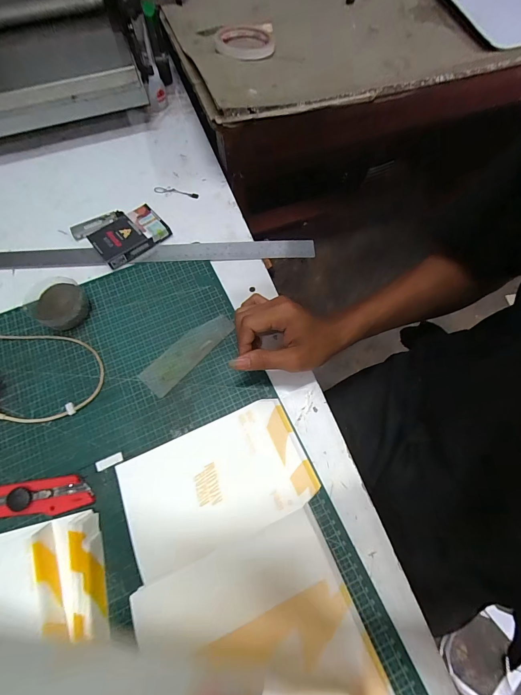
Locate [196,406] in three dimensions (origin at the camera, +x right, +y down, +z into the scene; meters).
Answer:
(-0.072, 0.066, 0.359)

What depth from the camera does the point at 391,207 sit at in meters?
1.229

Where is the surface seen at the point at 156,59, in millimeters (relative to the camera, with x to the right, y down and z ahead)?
(-184, -510, 563)

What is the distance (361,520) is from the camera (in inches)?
12.36

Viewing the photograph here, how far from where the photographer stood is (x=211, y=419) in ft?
1.154

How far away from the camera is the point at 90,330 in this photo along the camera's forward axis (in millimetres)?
403

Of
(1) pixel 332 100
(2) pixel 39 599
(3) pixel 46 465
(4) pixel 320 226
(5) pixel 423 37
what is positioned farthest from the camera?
(4) pixel 320 226

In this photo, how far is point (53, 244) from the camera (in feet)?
1.542

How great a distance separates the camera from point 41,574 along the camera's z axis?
280mm

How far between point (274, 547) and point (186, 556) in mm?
83

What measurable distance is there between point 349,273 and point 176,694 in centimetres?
128.0

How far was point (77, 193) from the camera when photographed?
0.496m

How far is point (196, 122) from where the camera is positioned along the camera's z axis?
588 mm

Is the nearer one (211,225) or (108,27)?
(211,225)

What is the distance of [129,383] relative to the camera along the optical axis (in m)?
0.372

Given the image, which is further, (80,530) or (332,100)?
(332,100)

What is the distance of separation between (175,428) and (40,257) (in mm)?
332

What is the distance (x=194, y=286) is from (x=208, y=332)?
2.83 inches

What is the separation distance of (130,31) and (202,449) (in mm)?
687

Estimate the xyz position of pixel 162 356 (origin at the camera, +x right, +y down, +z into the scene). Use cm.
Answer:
(-11.8, 1.0, 38.5)

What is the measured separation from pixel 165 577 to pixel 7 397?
27.0 centimetres

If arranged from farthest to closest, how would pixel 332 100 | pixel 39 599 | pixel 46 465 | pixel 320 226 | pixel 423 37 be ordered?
pixel 320 226, pixel 423 37, pixel 332 100, pixel 46 465, pixel 39 599
